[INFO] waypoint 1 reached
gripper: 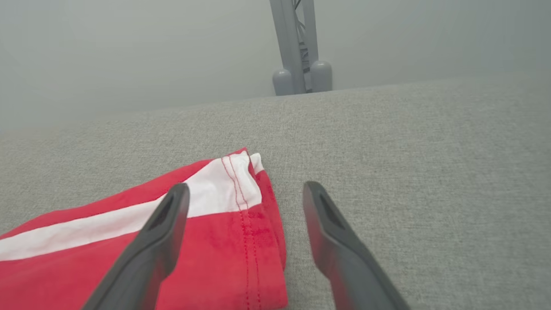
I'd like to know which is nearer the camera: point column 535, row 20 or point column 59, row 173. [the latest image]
point column 59, row 173
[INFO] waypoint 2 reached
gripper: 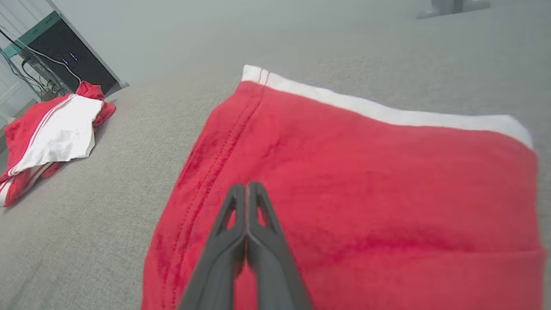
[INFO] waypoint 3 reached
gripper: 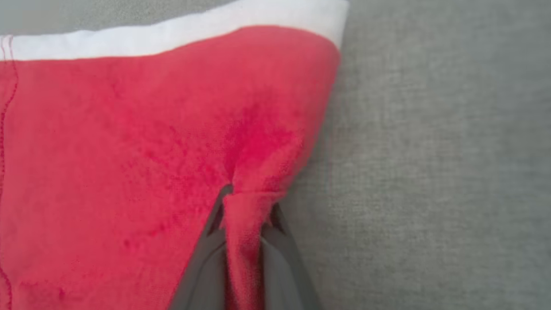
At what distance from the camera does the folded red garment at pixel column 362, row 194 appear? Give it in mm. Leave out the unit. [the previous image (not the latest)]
142
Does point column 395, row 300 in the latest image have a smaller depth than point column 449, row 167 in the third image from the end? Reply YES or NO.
YES.
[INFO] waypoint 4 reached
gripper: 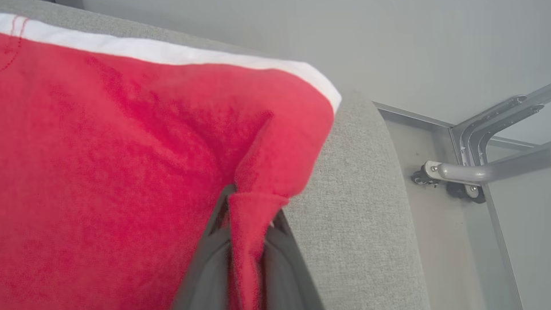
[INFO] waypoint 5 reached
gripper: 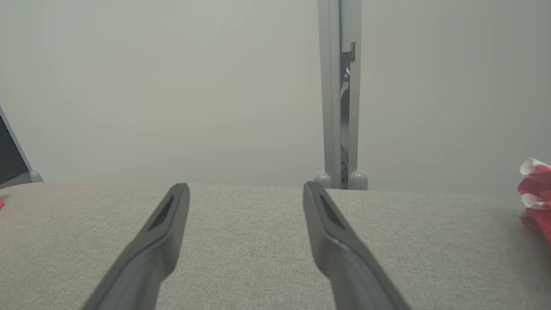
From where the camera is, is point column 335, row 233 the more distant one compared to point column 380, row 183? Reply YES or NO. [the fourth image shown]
NO.
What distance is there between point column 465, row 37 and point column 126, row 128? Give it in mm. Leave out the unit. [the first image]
526
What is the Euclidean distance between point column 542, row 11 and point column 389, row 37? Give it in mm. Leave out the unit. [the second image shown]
112
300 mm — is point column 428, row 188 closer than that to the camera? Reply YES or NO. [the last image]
NO.
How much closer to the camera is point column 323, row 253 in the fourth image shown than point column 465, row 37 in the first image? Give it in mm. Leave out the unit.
293
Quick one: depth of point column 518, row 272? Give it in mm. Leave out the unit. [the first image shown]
135
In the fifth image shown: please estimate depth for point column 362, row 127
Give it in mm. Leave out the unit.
585
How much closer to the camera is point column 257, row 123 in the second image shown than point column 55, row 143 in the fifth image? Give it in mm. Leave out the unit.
628
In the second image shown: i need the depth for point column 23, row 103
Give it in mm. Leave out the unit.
2219
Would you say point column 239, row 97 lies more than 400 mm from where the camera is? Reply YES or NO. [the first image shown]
YES.
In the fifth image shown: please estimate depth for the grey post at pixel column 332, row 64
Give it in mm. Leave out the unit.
545
